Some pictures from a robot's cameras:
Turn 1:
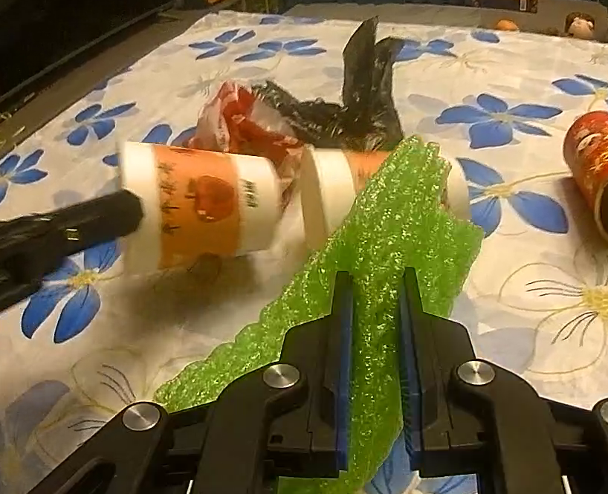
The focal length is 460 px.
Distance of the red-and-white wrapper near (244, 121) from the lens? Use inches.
Roughly 11.0 in
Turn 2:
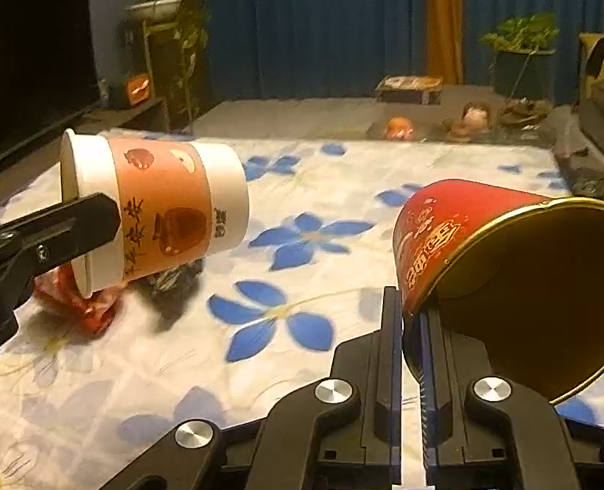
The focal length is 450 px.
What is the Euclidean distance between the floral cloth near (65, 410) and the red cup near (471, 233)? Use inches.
Roughly 11.9 in
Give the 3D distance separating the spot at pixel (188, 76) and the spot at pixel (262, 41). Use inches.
Roughly 43.2 in
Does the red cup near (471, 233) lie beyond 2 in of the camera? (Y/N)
Y
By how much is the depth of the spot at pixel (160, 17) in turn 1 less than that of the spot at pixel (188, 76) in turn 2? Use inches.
20.9 in
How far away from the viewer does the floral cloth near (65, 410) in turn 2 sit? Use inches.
Roughly 11.0 in
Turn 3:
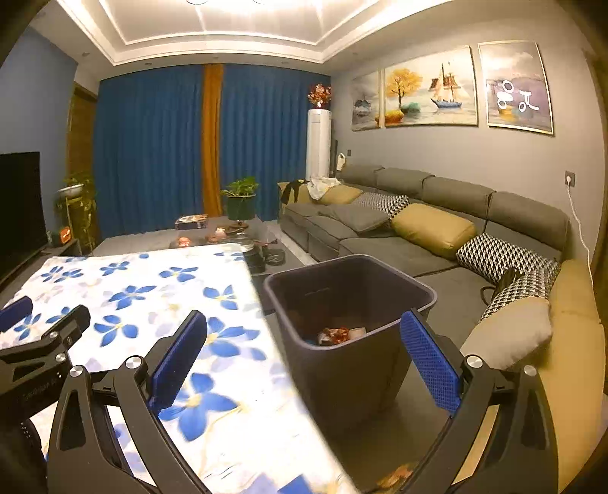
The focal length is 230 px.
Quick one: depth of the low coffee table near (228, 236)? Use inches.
Roughly 40.6 in
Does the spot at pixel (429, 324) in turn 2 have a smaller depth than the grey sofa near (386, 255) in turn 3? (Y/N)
Y
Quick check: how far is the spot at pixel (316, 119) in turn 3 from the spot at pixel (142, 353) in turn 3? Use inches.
Roughly 136.2 in
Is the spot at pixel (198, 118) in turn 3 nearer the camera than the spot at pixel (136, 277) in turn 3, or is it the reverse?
The spot at pixel (136, 277) in turn 3
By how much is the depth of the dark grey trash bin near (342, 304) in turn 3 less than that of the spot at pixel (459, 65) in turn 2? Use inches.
96.7 in
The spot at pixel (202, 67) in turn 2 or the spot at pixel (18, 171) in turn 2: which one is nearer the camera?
The spot at pixel (18, 171) in turn 2
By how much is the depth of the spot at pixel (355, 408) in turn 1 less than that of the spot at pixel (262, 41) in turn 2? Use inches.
123.2 in
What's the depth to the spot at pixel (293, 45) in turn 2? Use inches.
Roughly 125.9 in
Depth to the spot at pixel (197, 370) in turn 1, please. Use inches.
Roughly 4.9 in
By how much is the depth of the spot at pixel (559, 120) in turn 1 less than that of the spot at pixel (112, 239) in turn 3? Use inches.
87.9 in
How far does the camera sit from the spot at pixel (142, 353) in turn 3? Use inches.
Roughly 10.5 in
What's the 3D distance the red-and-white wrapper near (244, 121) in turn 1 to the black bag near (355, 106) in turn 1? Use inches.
Roughly 3.5 in
